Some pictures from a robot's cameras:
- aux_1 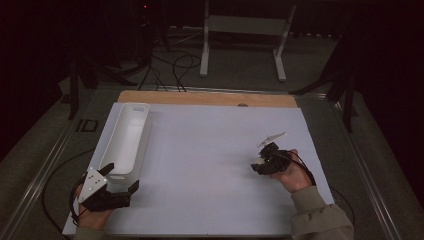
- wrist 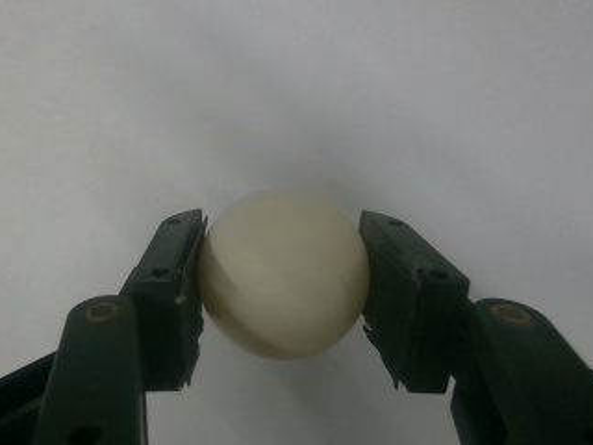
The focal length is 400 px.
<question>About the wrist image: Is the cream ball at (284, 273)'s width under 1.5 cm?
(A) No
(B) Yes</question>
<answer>A</answer>
